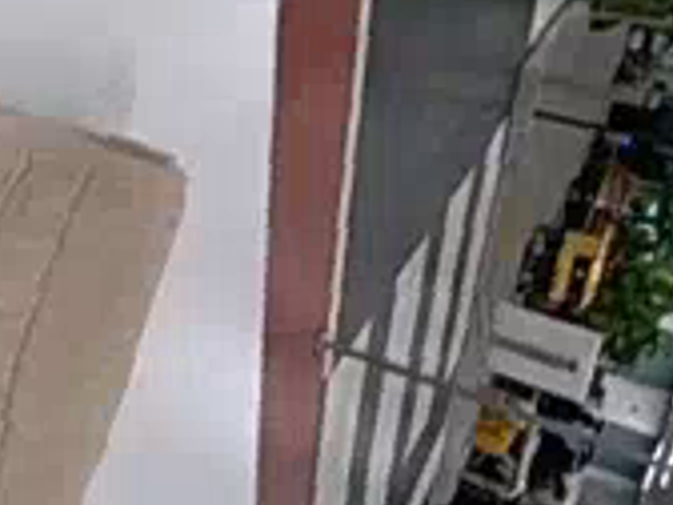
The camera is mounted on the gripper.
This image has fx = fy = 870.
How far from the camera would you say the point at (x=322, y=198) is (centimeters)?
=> 333.6 centimeters.
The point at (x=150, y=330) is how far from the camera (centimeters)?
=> 47.5 centimeters.
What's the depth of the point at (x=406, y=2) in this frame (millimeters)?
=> 3614 millimeters.
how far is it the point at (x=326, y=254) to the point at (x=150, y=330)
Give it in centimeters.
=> 308.2 centimeters.
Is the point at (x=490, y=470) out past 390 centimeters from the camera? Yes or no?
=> Yes.
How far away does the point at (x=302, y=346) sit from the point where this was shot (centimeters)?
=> 363.7 centimeters.
